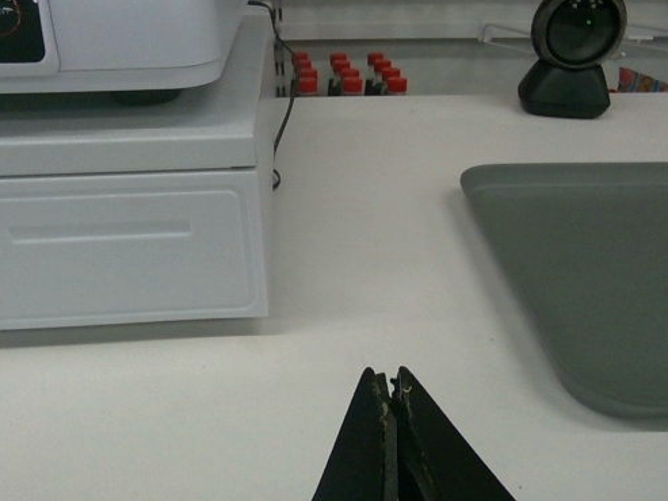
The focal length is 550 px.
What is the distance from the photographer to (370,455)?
75 millimetres

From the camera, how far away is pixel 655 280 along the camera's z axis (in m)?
0.328

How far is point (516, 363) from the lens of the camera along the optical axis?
0.271 meters

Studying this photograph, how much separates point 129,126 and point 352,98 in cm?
48.4

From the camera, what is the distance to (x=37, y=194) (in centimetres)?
23.0

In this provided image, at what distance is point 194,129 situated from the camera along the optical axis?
23.2cm

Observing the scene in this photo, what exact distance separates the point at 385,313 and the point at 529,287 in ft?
0.291

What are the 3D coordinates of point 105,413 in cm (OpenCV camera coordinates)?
(-10.3, 7.3, 24.1)

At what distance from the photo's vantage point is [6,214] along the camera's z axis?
0.233 m

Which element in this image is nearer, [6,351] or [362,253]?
[6,351]

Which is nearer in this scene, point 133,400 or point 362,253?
point 133,400

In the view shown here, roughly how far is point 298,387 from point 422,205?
216 millimetres

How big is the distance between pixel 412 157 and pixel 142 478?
14.97 inches

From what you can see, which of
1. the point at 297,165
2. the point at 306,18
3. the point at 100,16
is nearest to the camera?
the point at 100,16

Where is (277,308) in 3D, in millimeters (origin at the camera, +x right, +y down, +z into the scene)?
(-33, 32, 309)

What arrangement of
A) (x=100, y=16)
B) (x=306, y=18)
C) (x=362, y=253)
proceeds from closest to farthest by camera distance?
(x=100, y=16), (x=362, y=253), (x=306, y=18)

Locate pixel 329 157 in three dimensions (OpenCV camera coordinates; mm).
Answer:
(-5, -88, 514)

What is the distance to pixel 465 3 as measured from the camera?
41.85 inches

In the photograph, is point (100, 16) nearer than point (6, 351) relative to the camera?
Yes

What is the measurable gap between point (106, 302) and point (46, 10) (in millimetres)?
129

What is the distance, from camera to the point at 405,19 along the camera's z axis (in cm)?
107.5

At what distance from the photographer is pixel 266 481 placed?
0.700 feet

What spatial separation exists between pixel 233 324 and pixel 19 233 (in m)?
0.112
